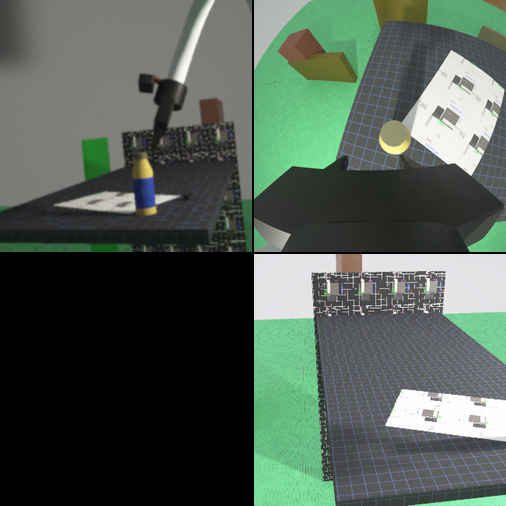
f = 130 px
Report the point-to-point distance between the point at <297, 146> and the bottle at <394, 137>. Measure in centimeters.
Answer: Roughly 162 cm.
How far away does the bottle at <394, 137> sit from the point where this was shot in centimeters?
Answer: Roughly 14 cm.
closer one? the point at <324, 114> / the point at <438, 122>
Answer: The point at <438, 122>.
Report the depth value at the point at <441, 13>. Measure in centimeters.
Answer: Roughly 155 cm.
